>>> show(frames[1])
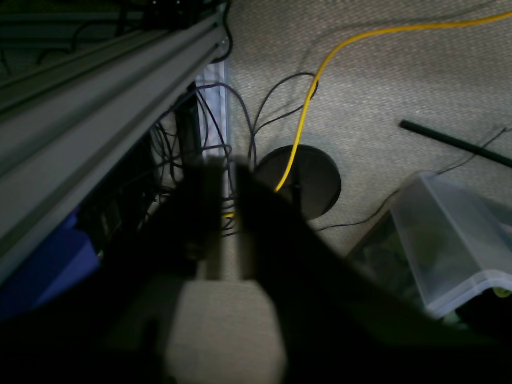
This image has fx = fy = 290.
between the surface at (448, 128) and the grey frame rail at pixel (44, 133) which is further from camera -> The surface at (448, 128)
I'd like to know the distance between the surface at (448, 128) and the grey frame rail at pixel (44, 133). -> 74.0 cm
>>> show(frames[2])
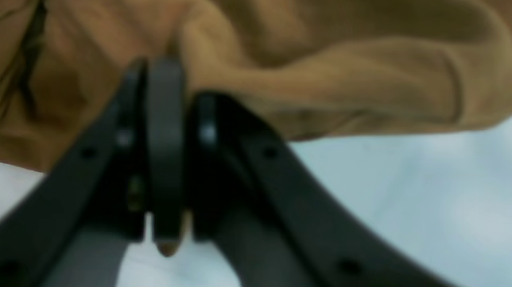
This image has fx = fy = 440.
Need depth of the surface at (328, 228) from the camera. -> 7.0 cm
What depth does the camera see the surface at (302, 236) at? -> 6.7 cm
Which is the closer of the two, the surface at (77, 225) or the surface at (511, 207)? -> The surface at (77, 225)
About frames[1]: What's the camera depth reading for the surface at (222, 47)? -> 51.7 cm
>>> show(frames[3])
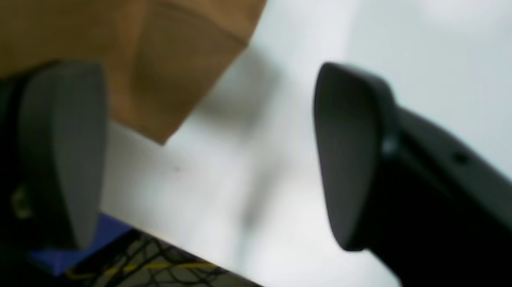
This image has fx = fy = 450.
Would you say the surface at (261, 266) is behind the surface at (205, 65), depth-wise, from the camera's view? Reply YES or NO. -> YES
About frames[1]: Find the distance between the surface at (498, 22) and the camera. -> 54.3 cm
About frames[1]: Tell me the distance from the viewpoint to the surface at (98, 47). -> 23.0 cm
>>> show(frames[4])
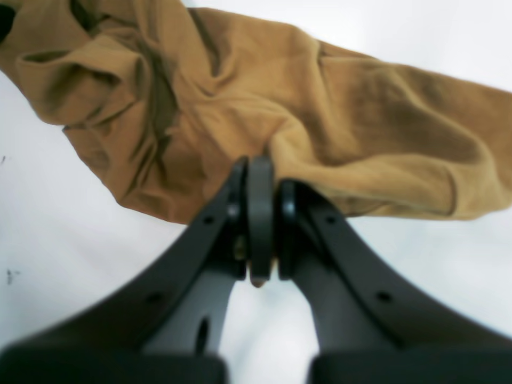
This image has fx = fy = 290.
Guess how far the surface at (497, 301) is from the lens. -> 18.4 cm
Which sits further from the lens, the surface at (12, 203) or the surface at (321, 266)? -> The surface at (12, 203)
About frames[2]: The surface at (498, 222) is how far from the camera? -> 21.2 cm
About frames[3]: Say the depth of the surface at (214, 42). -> 17.2 cm
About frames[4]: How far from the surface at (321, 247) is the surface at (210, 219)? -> 3.3 cm
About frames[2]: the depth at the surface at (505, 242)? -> 21.1 cm
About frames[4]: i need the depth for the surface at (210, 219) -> 8.7 cm
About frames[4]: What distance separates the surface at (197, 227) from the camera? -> 8.2 cm
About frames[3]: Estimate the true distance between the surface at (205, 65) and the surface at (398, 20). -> 8.1 cm
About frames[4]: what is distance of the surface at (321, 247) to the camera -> 7.7 cm
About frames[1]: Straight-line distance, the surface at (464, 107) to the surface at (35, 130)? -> 74.1 cm
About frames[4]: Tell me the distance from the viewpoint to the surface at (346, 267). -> 6.6 cm
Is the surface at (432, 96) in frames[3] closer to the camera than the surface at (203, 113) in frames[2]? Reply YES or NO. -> NO
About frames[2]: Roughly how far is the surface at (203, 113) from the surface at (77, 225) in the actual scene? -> 3.9 cm
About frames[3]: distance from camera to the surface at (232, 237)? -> 20.1 cm
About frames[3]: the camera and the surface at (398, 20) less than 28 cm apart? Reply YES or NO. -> YES
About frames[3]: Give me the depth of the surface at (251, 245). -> 20.1 cm
